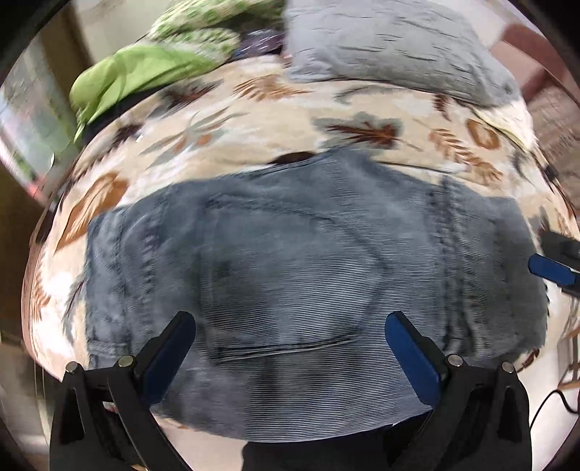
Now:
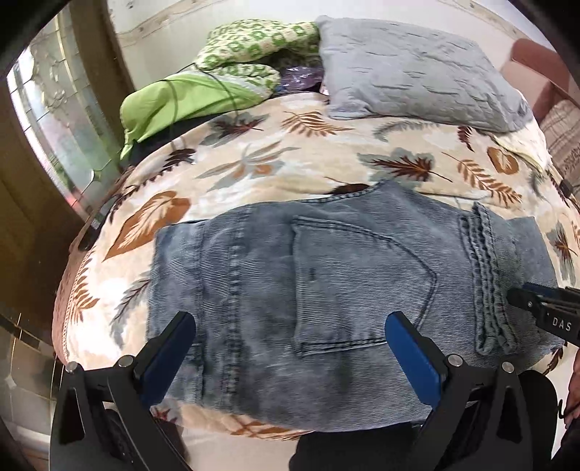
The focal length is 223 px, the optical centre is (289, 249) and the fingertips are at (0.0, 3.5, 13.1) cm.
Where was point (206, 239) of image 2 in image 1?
[124, 230]
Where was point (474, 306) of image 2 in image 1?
[437, 302]
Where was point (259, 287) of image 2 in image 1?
[169, 284]
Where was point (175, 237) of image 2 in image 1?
[101, 228]
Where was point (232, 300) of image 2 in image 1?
[146, 299]
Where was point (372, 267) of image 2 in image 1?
[304, 257]
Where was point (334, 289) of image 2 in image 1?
[253, 287]
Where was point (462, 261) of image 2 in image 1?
[424, 247]
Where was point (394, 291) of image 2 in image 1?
[332, 287]
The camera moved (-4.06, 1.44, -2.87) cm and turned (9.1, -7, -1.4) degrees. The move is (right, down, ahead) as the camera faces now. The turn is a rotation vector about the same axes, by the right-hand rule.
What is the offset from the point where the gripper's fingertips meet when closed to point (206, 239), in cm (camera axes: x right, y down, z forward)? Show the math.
Same point in image 1: (124, 230)
Lens distortion: too large to triangulate
Depth ≈ 19.1 cm
Right of the camera ≈ -7.5 cm
Down from the camera ≈ -0.9 cm
Offset = (right, down, depth) - fingertips = (-7.5, -0.9, 19.1) - (0.0, 3.5, 13.1) = (-7.5, -4.4, 6.0) cm
Would the fingertips close on that exact spot? no
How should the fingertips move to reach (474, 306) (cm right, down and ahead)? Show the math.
Same point in image 1: (437, 302)
Lens distortion: too large to triangulate
Depth ≈ 15.1 cm
Right of the camera ≈ 17.6 cm
Down from the camera ≈ 5.4 cm
Offset = (right, down, depth) - fingertips = (17.6, 5.4, 15.1) - (0.0, 3.5, 13.1) = (17.6, 1.9, 2.0) cm
Would the fingertips close on that exact spot? no
